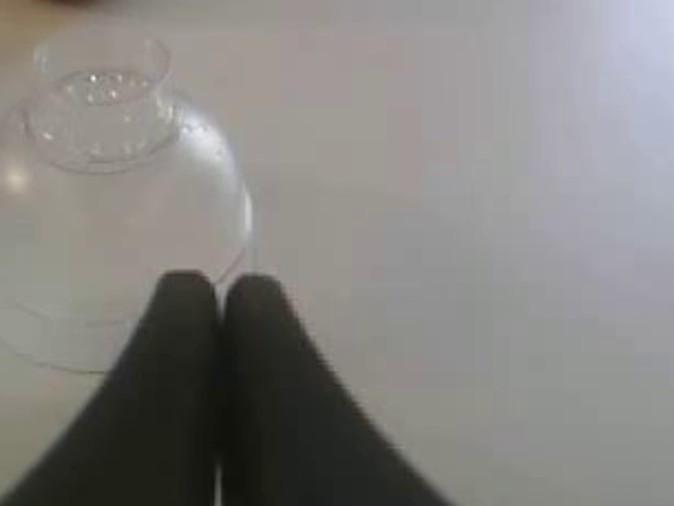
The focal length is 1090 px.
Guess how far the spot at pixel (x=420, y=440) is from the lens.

I'd estimate 298 mm.

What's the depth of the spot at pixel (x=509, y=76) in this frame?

Looks like 420 mm.

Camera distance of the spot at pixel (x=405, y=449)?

295 mm.

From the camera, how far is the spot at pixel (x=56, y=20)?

About 423 mm.

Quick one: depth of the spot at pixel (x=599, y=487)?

The camera is 294 mm from the spot at pixel (x=599, y=487).

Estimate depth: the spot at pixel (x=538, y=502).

Its depth is about 289 mm.

